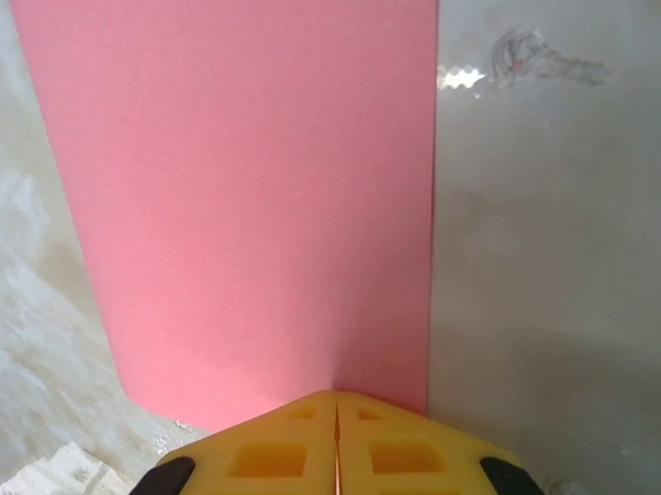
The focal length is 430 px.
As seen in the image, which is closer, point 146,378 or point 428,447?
point 428,447

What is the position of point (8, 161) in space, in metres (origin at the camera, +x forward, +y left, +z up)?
(0.121, 0.090, 0.024)

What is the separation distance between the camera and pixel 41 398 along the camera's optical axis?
171 mm

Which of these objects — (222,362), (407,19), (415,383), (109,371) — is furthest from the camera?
(109,371)

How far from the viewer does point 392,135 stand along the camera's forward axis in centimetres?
6.6

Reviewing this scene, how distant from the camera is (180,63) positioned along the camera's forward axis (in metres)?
0.080

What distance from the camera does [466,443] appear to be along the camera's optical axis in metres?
0.066

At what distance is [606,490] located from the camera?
68 millimetres

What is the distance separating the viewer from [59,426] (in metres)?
0.172

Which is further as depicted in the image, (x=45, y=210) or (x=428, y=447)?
(x=45, y=210)

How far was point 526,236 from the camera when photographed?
0.061 m

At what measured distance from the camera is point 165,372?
0.393 feet

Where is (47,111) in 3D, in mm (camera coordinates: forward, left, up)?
(105, 68, 33)

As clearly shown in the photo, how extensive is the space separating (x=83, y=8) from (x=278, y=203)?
0.057 metres

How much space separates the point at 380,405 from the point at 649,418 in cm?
4.2

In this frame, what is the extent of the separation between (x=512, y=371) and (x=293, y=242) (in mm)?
44

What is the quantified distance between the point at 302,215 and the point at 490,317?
37 millimetres

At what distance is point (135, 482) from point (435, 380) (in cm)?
13.5

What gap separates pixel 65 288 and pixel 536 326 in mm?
129

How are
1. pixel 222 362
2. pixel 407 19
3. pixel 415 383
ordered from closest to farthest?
pixel 407 19 < pixel 415 383 < pixel 222 362

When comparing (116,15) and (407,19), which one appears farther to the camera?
(116,15)

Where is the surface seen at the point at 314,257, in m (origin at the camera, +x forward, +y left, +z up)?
(0.081, 0.003, -0.002)

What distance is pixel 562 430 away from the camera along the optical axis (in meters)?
0.068
